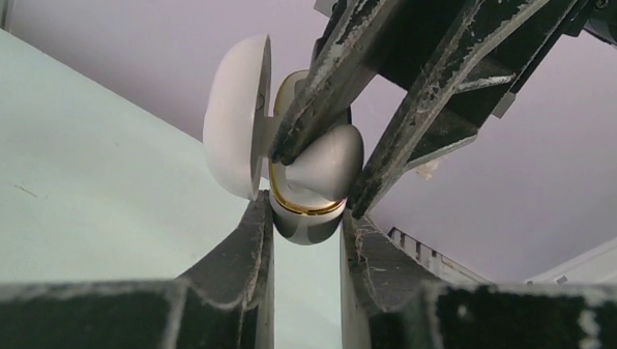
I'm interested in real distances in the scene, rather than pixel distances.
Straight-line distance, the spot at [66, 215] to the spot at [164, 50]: 31.8 cm.
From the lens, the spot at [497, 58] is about 13.2 cm away.
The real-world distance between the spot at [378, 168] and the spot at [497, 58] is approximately 6.4 cm.
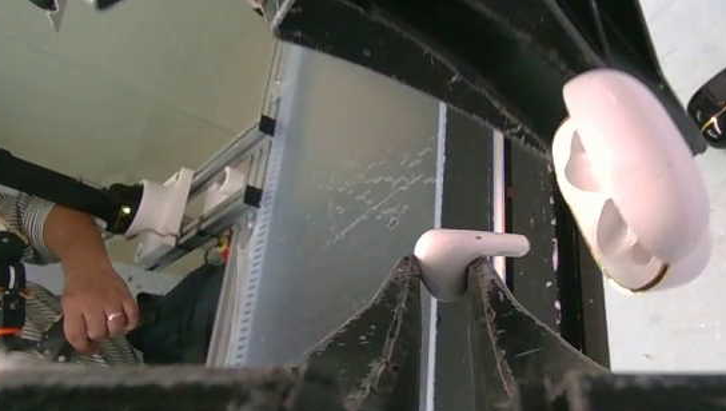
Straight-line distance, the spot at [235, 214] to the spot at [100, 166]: 115.0 cm.
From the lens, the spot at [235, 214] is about 90.1 cm away.
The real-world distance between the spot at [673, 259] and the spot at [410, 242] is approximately 41.9 cm.
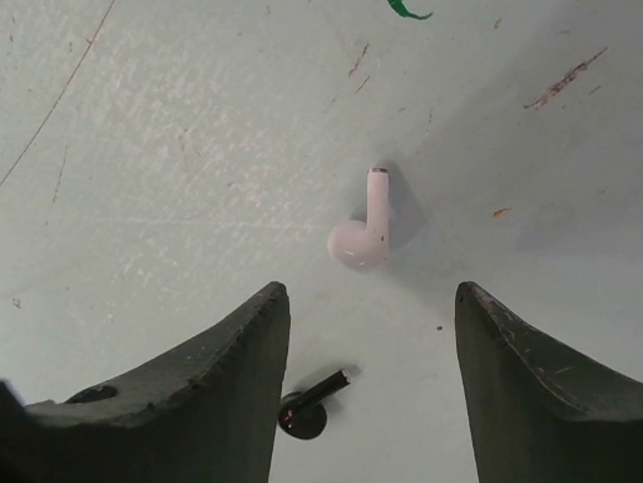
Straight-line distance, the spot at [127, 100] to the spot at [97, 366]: 11.0 cm.
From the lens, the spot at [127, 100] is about 17.3 cm away.
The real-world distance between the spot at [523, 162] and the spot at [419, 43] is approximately 4.4 cm.
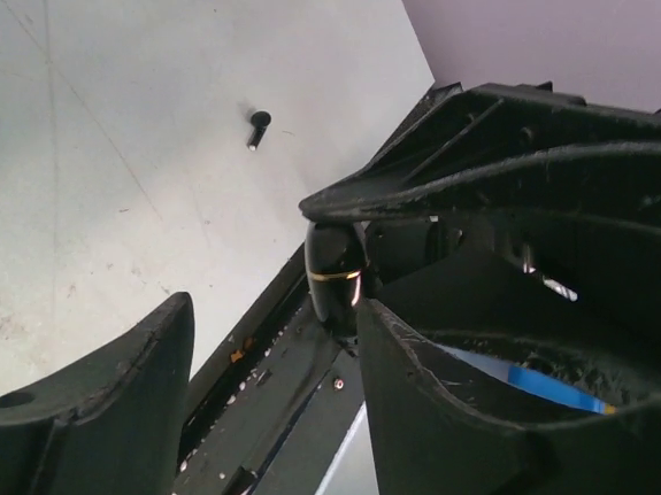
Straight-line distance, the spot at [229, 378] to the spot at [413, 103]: 39.0 cm.
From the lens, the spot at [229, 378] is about 34.7 cm away.
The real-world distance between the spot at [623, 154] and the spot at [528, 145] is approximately 4.4 cm.
